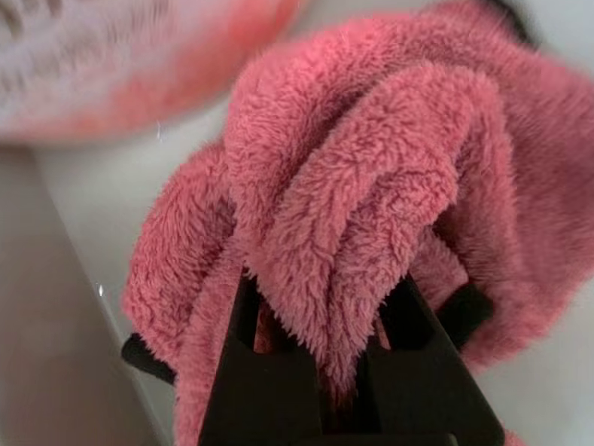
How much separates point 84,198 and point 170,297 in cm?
7.1

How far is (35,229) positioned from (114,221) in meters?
0.03

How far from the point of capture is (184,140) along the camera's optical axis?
0.16 meters

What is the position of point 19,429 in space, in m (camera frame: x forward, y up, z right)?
(0.129, -0.057, -0.076)

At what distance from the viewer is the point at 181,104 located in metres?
0.14

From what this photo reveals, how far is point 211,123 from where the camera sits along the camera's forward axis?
15.7 cm

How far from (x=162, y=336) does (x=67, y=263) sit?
0.227 ft

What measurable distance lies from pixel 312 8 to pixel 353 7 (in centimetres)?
1.3

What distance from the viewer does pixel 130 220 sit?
0.16 metres

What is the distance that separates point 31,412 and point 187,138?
9.4 centimetres

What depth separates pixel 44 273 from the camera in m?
0.15

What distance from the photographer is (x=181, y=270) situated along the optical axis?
4.55 inches

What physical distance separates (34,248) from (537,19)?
0.556 feet

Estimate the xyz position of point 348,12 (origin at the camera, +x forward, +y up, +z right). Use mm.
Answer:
(148, 64, 16)

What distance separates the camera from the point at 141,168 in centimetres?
16.1

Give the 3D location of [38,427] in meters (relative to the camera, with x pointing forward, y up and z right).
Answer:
(0.135, -0.058, -0.074)

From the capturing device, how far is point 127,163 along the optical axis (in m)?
0.16

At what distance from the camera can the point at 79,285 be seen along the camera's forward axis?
16.7cm
